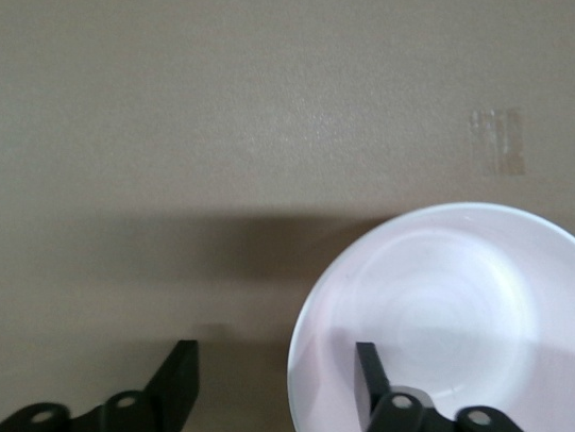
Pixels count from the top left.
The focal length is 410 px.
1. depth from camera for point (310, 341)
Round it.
Roughly 17 cm.
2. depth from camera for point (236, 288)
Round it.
Roughly 18 cm.
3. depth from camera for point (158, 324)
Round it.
Roughly 18 cm.
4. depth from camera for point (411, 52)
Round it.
Roughly 17 cm.
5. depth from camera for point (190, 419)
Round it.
Roughly 19 cm.
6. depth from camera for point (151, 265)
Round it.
Roughly 18 cm.
